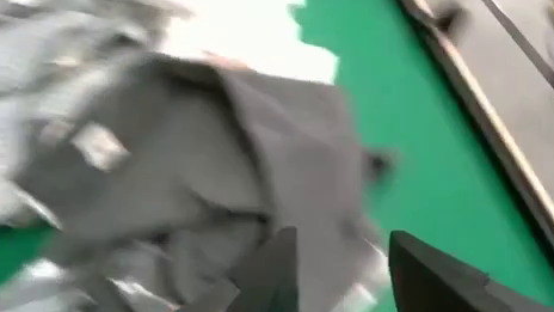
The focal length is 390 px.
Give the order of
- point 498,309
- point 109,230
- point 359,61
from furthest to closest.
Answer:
point 359,61
point 109,230
point 498,309

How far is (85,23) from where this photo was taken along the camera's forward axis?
0.36 metres

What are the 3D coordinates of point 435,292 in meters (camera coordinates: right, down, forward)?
(0.031, 0.027, 0.073)

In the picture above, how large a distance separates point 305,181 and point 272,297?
22.5cm

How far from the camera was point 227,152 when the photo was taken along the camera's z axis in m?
0.28

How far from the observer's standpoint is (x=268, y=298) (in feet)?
0.22

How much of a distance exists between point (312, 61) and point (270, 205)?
10.08 inches

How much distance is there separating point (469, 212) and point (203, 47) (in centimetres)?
30.8

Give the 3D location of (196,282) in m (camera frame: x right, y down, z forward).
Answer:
(-0.053, 0.083, 0.258)

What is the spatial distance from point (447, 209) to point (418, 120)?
0.12 meters

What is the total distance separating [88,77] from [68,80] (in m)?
0.02

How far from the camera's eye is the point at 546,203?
36.9cm

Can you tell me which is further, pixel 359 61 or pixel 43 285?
pixel 359 61

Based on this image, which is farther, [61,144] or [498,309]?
[61,144]

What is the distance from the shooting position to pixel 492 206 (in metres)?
0.38

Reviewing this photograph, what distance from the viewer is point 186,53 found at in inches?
14.67

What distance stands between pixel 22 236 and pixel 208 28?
25.6cm

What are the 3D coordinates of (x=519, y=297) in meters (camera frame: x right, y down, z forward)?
(0.042, 0.024, 0.063)

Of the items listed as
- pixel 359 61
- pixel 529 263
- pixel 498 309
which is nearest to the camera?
pixel 498 309

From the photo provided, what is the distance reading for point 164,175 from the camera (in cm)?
27.3

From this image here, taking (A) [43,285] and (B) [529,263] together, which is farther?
(B) [529,263]

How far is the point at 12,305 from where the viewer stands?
23.0cm

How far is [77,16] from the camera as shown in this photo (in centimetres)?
37.1
